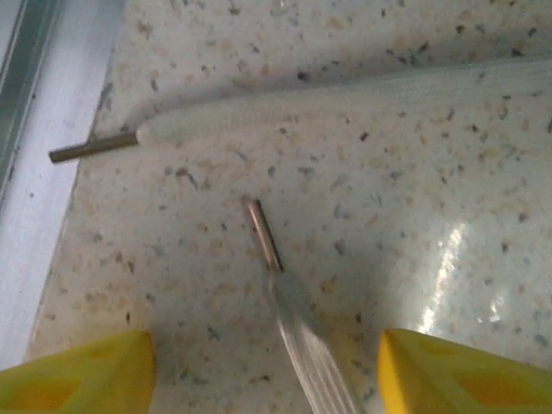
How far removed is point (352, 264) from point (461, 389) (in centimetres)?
3.7

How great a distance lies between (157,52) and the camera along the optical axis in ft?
0.291

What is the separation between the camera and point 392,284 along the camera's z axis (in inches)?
3.94

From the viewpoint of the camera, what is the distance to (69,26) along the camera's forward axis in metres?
0.088

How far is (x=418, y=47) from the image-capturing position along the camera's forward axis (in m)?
0.096

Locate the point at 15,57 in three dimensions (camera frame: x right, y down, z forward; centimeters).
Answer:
(-5.7, -3.2, 8.8)

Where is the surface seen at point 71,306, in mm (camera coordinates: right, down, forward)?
(-45, 22, 93)

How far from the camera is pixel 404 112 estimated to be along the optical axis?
9.7cm

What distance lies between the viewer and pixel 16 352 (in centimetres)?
9.6

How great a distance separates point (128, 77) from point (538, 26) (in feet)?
0.311

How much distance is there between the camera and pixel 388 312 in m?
0.101

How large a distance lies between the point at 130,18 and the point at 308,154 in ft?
0.158

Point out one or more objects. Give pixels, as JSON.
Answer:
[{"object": "laces", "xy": [310, 351]}]

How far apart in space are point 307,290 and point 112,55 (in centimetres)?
6.7

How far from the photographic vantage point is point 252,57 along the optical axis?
9.1 cm
